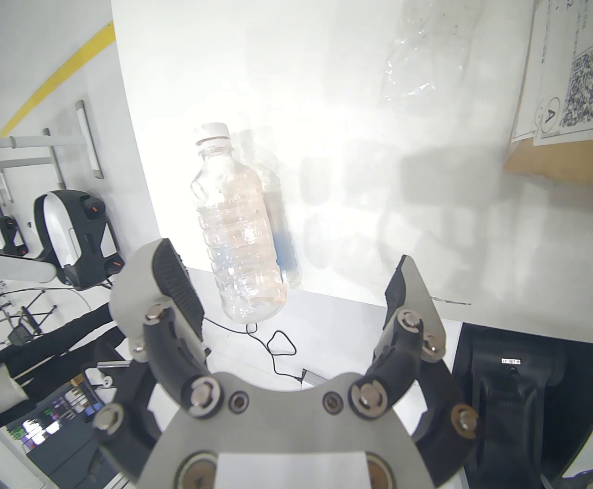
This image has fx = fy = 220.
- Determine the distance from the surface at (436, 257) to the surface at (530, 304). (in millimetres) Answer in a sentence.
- That's roughly 77 mm.
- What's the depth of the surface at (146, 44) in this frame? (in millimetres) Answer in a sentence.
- The camera is 231 mm from the surface at (146, 44).
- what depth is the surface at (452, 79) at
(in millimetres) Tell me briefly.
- 135 mm, roughly.
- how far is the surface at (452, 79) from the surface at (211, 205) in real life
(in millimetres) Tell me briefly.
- Looks like 196 mm.
